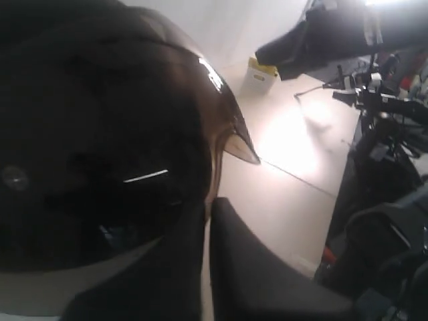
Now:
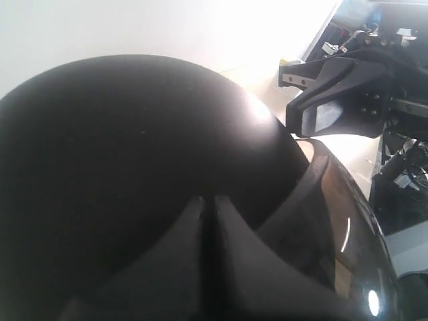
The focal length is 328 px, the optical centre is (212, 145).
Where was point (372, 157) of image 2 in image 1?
[348, 139]
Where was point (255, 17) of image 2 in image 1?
[218, 20]
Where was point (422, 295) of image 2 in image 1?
[373, 236]
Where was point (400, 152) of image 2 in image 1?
[371, 127]
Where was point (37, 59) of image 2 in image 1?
out of view
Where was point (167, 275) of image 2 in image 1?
on the gripper
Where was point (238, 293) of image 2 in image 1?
on the gripper
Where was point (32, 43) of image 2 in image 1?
out of view
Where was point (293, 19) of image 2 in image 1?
[260, 21]
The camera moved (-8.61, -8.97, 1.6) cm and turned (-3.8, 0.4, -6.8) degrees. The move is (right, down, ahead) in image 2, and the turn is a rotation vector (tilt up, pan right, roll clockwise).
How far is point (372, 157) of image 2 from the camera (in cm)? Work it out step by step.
Match in image 1: (348, 139)
Lens distortion: small
Without the rotation = (348, 139) rotated by (3.8, -0.4, 6.8) degrees = (347, 133)
Disparity in x = 347 − 372 = -25 px
Pixels from centre = 347 − 212 = 135 px
Depth = (focal length × move right − pixels from centre × move ahead) / disparity = (328 × (-8.61) − 135 × 1.6) / (-25) = (-2824.08 − 216) / (-25) = -3040.08 / (-25) = 121.6 cm
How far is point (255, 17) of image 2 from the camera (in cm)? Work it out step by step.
Match in image 1: (218, 20)
Lens distortion: small
Without the rotation = (218, 20) rotated by (3.8, -0.4, 6.8) degrees = (232, -4)
Disparity in x = 232 − 255 = -23 px
Pixels from centre = 232 − 212 = 20 px
Depth = (focal length × move right − pixels from centre × move ahead) / disparity = (328 × (-8.61) − 20 × 1.6) / (-23) = (-2824.08 − 32) / (-23) = -2856.08 / (-23) = 124.2 cm
